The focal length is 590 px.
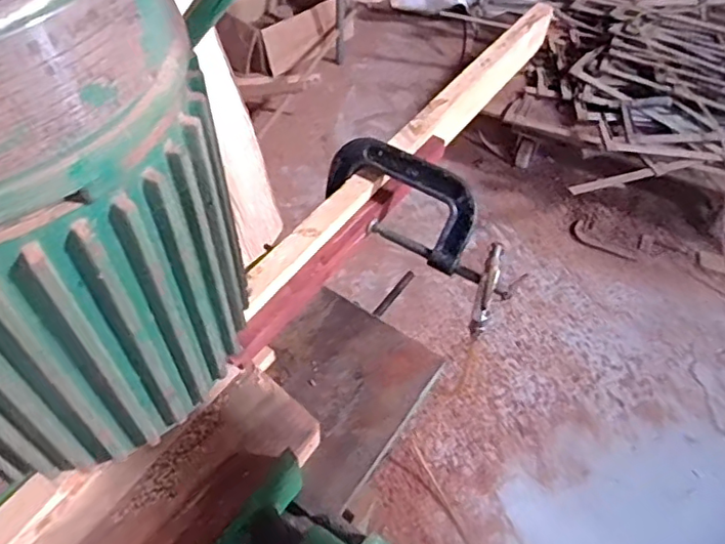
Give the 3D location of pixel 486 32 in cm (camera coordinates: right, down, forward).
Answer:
(49.8, -96.3, 232.7)

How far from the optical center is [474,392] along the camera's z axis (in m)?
1.556

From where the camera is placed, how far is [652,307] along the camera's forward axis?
5.628 feet

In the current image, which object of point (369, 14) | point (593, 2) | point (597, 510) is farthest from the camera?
point (369, 14)

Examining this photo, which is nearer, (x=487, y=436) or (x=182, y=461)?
(x=182, y=461)

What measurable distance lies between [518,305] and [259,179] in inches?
32.85

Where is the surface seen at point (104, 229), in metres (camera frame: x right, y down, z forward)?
(-0.099, -0.016, 0.224)

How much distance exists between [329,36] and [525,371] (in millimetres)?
1476

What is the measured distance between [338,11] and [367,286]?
3.728ft

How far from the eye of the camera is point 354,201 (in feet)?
2.264

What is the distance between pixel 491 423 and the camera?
1.514 metres

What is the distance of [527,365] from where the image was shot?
1.606 metres

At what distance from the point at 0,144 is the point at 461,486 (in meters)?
1.382

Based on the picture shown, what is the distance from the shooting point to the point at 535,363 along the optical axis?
1.613 metres

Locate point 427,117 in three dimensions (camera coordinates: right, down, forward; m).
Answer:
(0.087, -0.208, 0.782)

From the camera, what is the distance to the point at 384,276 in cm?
175.9

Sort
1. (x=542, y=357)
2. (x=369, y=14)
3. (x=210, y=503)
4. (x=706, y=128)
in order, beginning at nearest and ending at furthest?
(x=210, y=503), (x=542, y=357), (x=706, y=128), (x=369, y=14)

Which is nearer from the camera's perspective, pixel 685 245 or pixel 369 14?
pixel 685 245

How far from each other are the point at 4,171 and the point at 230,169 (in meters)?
1.488

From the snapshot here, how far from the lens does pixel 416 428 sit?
1.502m

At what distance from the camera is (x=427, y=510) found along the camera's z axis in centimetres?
135.5

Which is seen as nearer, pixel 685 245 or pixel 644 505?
pixel 644 505

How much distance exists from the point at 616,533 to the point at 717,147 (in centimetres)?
116.2
